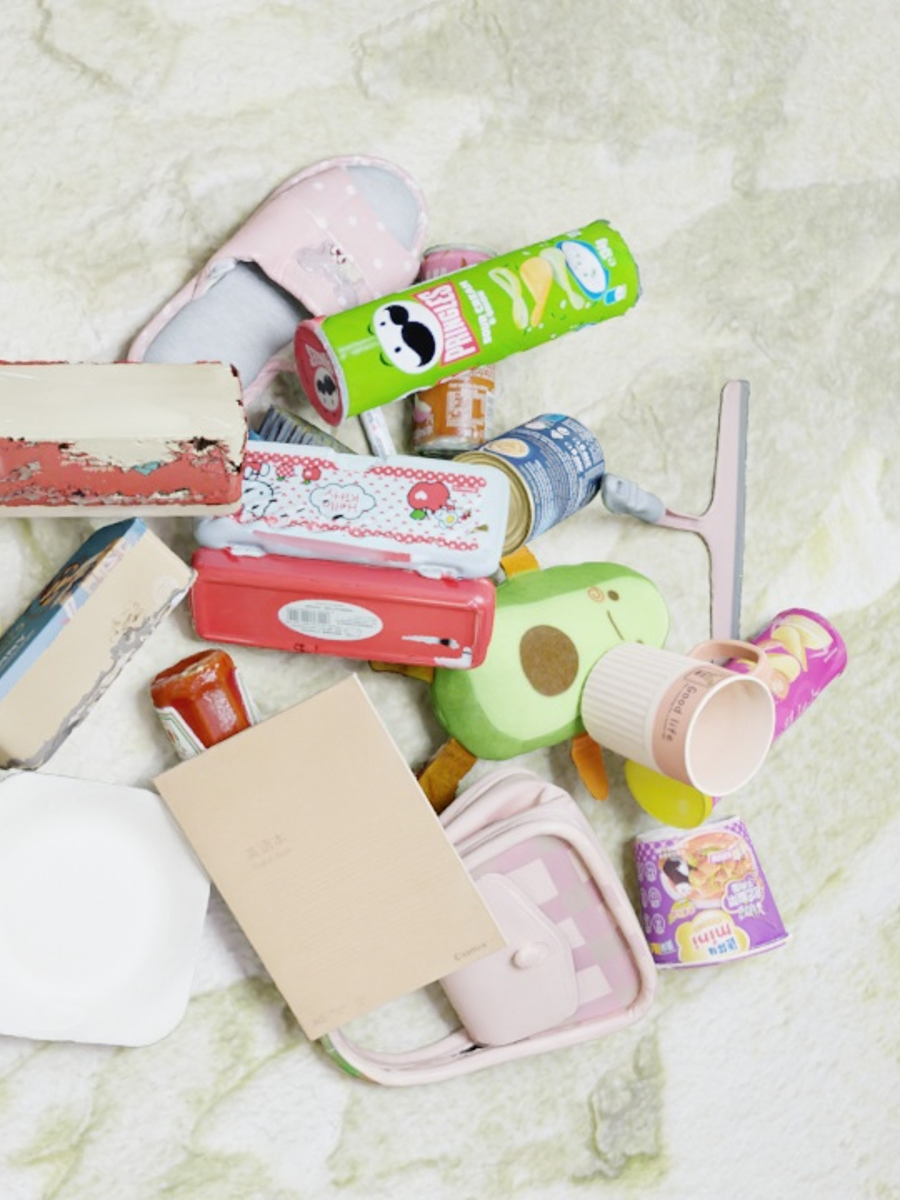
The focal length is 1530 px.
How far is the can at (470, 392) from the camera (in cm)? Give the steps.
Edges: (462, 247), (450, 458)
Physical size across the view ≈ 15.2 cm
Size in pixels = √((462 − 450)² + (458 − 247)²) = 211 px
Depth = focal length × physical size / size in pixels = 1530 × 15.2 / 211 = 110.2 cm
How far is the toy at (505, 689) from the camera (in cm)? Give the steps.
Edges: (651, 581), (439, 811)
Physical size across the view ≈ 22.4 cm
Size in pixels = √((651 − 439)² + (811 − 581)²) = 313 px
Depth = focal length × physical size / size in pixels = 1530 × 22.4 / 313 = 109.5 cm
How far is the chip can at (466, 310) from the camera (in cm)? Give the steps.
Edges: (301, 380), (630, 251)
Physical size across the view ≈ 23.8 cm
Size in pixels = √((630 − 301)² + (380 − 251)²) = 353 px
Depth = focal length × physical size / size in pixels = 1530 × 23.8 / 353 = 103.2 cm
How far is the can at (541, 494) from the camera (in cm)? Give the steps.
Edges: (578, 420), (504, 554)
Physical size across the view ≈ 10.6 cm
Size in pixels = √((578 − 504)² + (554 − 420)²) = 153 px
Depth = focal length × physical size / size in pixels = 1530 × 10.6 / 153 = 106.0 cm
